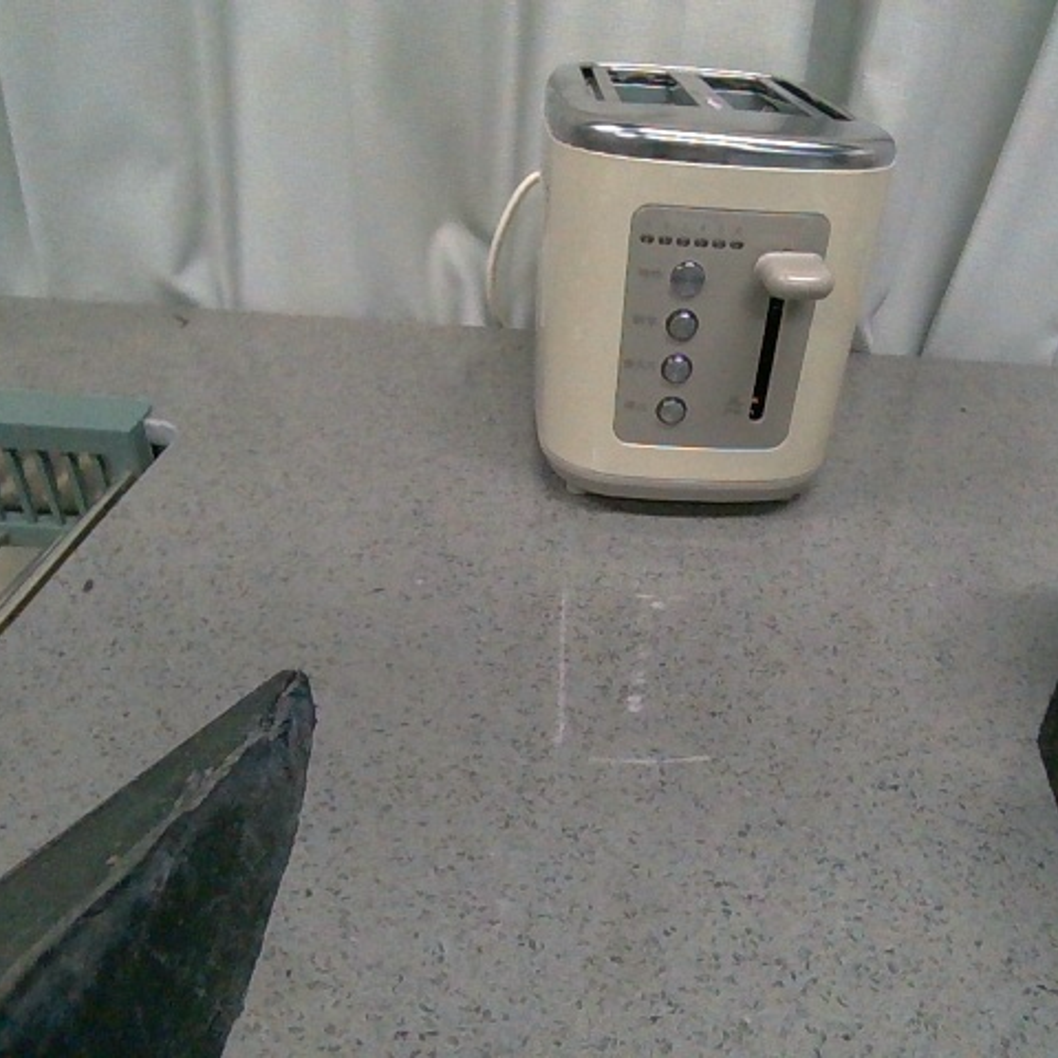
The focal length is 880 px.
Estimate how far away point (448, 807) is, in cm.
30.1
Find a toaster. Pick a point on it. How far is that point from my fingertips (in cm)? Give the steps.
Where the fingertips would meet: at (676, 702), depth ≈ 10.2 cm
Toaster: at (713, 197), depth ≈ 37.3 cm
Forward = object depth - fingertip depth = 37.3 - 10.2 = 27.1 cm
Right of the fingertips ≈ 4.3 cm
Down from the fingertips ≈ -16.5 cm
Total distance = √(forward² + right² + down²) = √(27.1² + 4.3² + (-16.5)²) = 32.0 cm
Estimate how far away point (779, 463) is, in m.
0.448
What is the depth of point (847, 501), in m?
0.496
